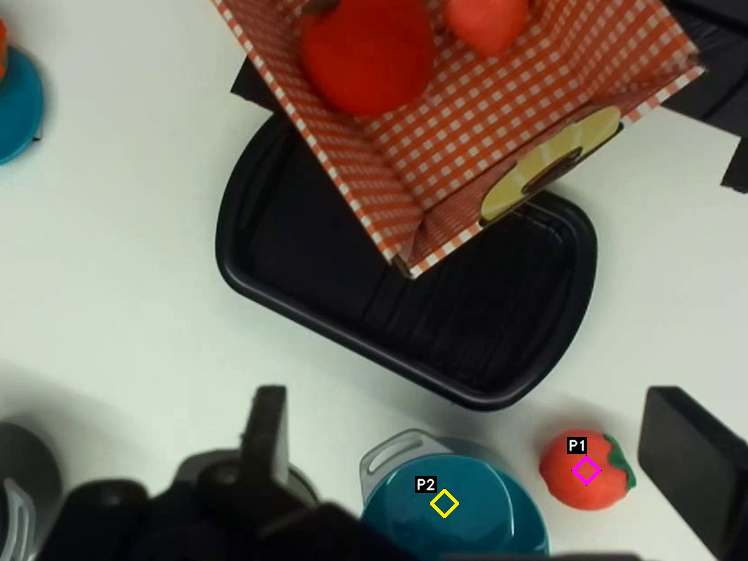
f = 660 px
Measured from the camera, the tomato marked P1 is 41.3 cm away.
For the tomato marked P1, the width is 4.1 cm.
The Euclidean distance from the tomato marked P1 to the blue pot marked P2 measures 9.3 cm.
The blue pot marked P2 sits 40.6 cm from the camera.
